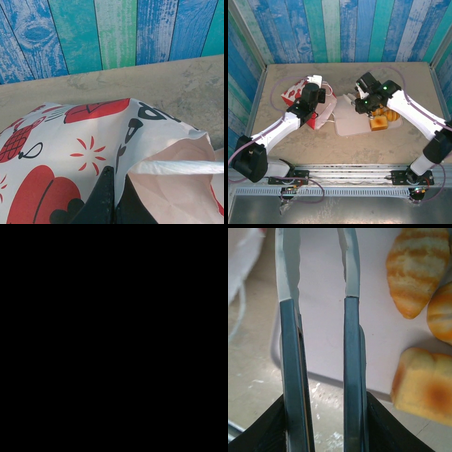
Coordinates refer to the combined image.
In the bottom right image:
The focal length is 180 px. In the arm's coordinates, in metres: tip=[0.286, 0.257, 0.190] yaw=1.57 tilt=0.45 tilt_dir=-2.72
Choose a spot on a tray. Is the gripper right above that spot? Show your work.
Tray: pixel (379, 335)
Where the gripper would land: (326, 401)
Offset right in the picture ≈ 0.041 m
Offset up in the picture ≈ 0.025 m
Picture right, in the arm's axes = (cos(yaw), sin(yaw)) = (cos(1.57), sin(1.57)) = (0.001, 1.000)
Picture up, in the arm's axes = (-sin(yaw), cos(yaw)) = (-1.000, 0.001)
Move = offset right · picture right + offset up · picture up = 0.041 · (0.001, 1.000) + 0.025 · (-1.000, 0.001) = (-0.025, 0.041) m
New position = tip + move = (0.286, 0.257) + (-0.025, 0.041) = (0.261, 0.298) m
Distance to move = √((-0.025)² + 0.041²) = 0.048 m
Lined up (within 0.02 m)? 0.048 ≥ 0.02, so no
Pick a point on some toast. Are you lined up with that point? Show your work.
Toast: pixel (433, 389)
Where the gripper would land: (326, 401)
Offset right in the picture ≈ 0.097 m
Offset up in the picture ≈ -0.033 m, ignoring height (the point only appears above the landing spot because of the viewpoint)
Picture right, in the arm's axes = (cos(yaw), sin(yaw)) = (cos(1.57), sin(1.57)) = (0.001, 1.000)
Picture up, in the arm's axes = (-sin(yaw), cos(yaw)) = (-1.000, 0.001)
Move = offset right · picture right + offset up · picture up = 0.097 · (0.001, 1.000) + (-0.033) · (-1.000, 0.001) = (0.033, 0.097) m
New position = tip + move = (0.286, 0.257) + (0.033, 0.097) = (0.319, 0.354) m
Distance to move = √(0.033² + 0.097²) = 0.102 m
Lined up (within 0.02 m)? 0.102 ≥ 0.02, so no
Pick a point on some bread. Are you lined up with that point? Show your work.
Bread: pixel (417, 270)
Where the gripper would land: (326, 401)
Offset right in the picture ≈ 0.078 m
Offset up in the picture ≈ 0.103 m
Picture right, in the arm's axes = (cos(yaw), sin(yaw)) = (cos(1.57), sin(1.57)) = (0.001, 1.000)
Picture up, in the arm's axes = (-sin(yaw), cos(yaw)) = (-1.000, 0.001)
Move = offset right · picture right + offset up · picture up = 0.078 · (0.001, 1.000) + 0.103 · (-1.000, 0.001) = (-0.103, 0.078) m
New position = tip + move = (0.286, 0.257) + (-0.103, 0.078) = (0.183, 0.335) m
Distance to move = √((-0.103)² + 0.078²) = 0.129 m
Lined up (within 0.02 m)? 0.129 ≥ 0.02, so no
